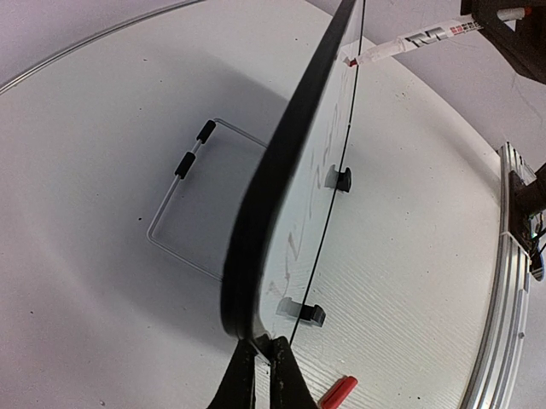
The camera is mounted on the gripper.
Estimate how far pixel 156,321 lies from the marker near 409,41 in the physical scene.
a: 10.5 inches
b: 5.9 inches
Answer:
a
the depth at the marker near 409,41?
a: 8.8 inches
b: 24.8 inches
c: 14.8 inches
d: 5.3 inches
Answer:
d
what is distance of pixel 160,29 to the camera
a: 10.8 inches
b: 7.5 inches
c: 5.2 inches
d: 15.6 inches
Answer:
d
